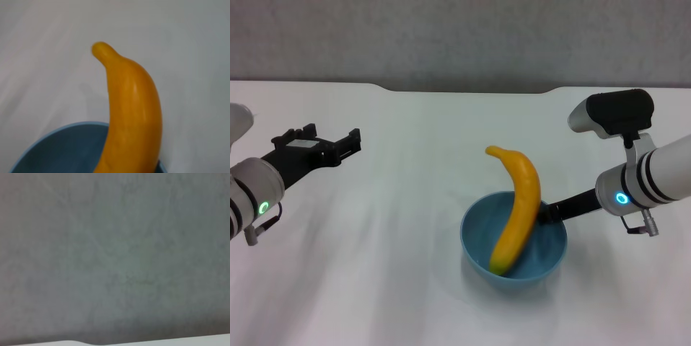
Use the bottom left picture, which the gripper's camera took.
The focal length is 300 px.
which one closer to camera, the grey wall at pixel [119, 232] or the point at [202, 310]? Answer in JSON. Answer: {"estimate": "grey wall at pixel [119, 232]"}
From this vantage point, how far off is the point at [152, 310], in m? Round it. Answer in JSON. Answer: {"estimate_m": 0.53}
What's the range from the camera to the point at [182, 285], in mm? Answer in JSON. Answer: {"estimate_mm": 532}
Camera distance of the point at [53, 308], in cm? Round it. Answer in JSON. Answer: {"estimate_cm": 49}
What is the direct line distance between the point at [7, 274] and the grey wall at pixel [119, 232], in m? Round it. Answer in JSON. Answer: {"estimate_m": 0.18}
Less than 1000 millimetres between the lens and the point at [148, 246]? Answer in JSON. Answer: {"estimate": true}
